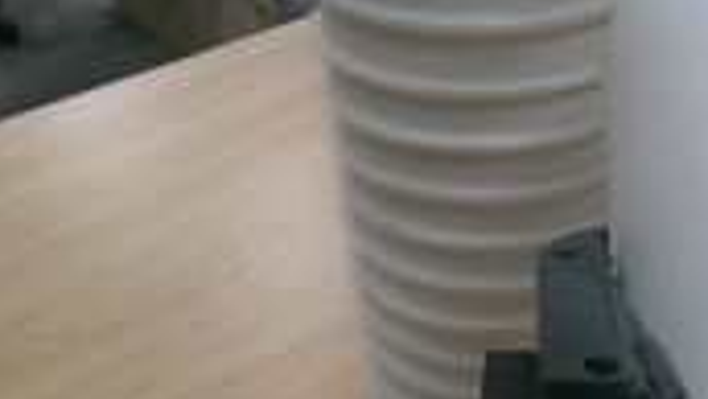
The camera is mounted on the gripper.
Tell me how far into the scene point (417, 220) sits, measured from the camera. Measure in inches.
Maybe 8.9 in.
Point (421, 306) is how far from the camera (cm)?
It's 24.3 cm away.
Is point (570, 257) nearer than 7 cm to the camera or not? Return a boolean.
false
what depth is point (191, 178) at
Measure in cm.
Looks like 45.1 cm.
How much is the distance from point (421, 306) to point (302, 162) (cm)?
roughly 22.2 cm
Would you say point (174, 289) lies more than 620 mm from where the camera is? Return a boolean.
false
